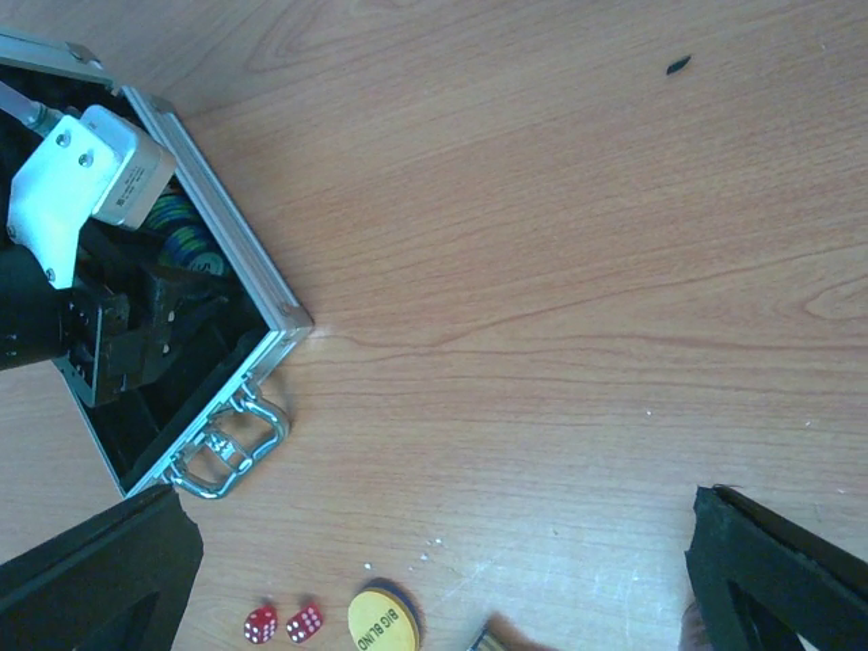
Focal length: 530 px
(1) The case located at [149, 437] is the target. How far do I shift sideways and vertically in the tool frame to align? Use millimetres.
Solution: 210 millimetres left / 165 millimetres down
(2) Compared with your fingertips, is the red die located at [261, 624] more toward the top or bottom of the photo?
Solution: bottom
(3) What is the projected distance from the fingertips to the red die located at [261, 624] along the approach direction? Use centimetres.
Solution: approx. 15.8 centimetres
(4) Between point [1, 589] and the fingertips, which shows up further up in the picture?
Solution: the fingertips
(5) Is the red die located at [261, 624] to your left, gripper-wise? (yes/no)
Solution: yes
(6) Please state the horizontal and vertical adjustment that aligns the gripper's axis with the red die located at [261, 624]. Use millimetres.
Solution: 120 millimetres left / 263 millimetres down
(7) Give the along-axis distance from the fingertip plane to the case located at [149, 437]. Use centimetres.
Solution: approx. 23.1 centimetres
